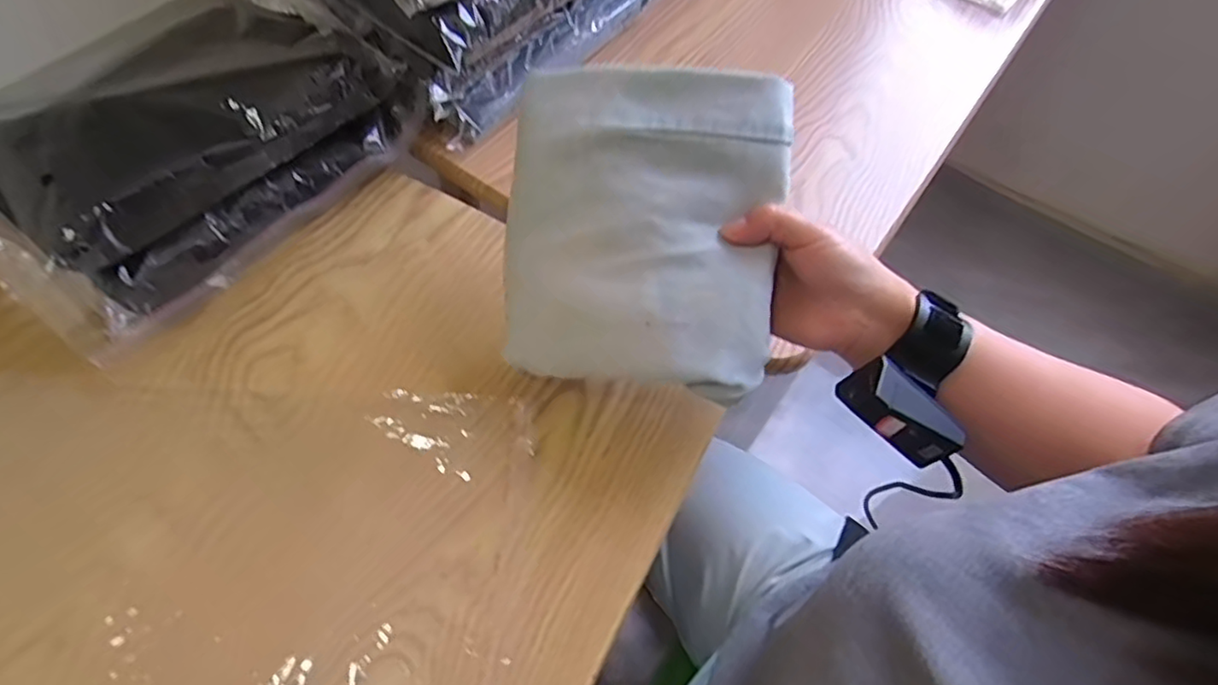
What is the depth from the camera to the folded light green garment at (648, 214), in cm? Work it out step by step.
Opposite edges: (648, 68), (648, 381)
Real size across the line of sight ~ 18.5 cm
Apparent size = 381 - 68 = 313 px
Focal length ~ 610 px
Distance from the camera = focal length * real size / apparent size = 610 * 18.5 / 313 = 36.1 cm
